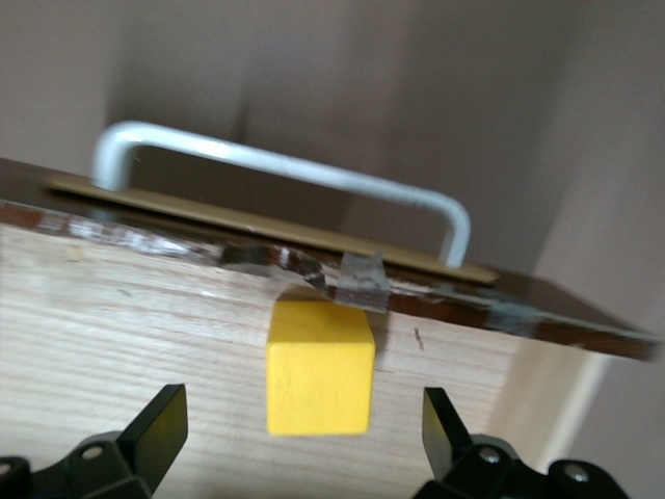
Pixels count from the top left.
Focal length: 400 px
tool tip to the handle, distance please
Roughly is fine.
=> About 13 cm
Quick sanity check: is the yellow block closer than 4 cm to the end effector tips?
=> Yes
